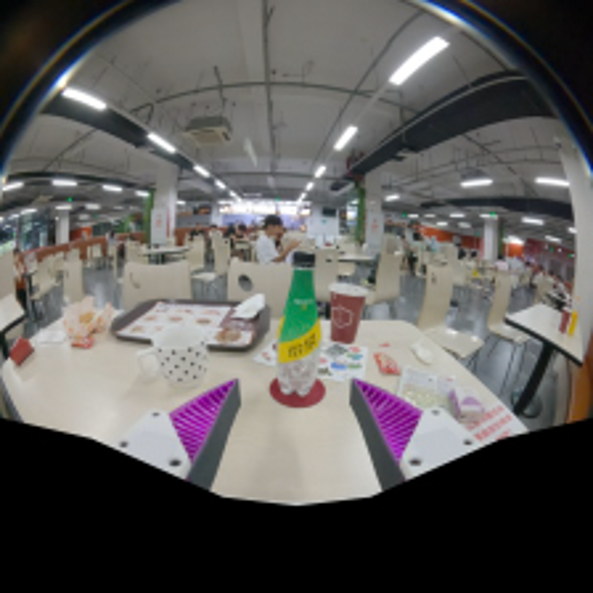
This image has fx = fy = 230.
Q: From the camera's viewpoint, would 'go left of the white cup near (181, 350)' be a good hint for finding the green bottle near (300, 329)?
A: no
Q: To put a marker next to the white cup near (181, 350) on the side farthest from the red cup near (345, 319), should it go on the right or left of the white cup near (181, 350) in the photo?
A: left
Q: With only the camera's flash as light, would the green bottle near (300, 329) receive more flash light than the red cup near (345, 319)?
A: yes
